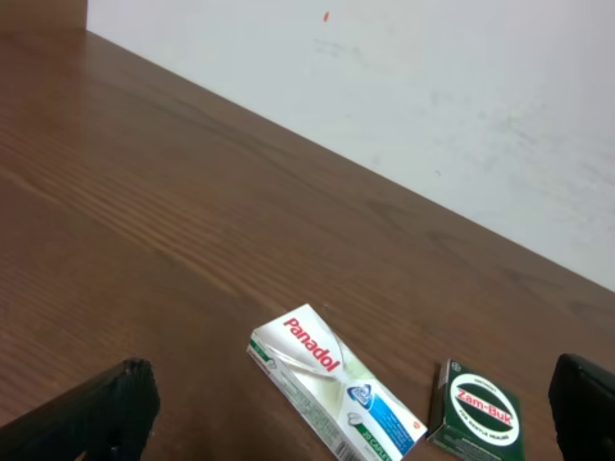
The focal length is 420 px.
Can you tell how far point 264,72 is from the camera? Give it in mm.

Roughly 600 millimetres

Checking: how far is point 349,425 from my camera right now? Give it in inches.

Roughly 9.5 inches

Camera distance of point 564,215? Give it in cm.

Roughly 53.6 centimetres

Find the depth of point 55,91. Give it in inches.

Roughly 19.7 inches

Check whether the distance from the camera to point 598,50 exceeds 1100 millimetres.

No

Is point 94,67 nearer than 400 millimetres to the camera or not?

No

